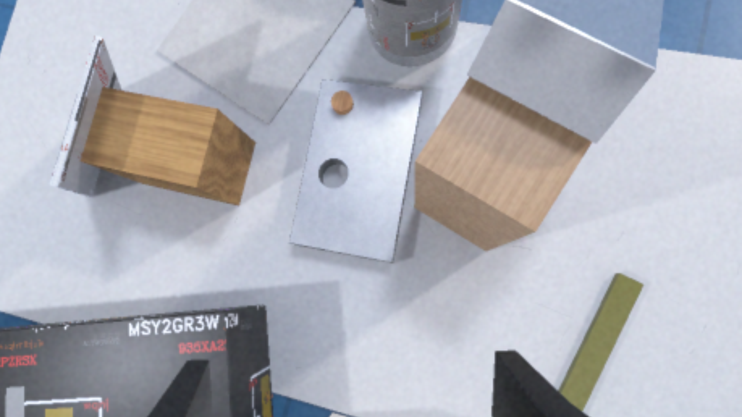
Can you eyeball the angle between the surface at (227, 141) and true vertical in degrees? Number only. 0
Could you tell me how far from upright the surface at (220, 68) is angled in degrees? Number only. 90
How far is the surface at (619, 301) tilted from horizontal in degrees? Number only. 0
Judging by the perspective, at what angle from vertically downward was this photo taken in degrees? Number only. 10
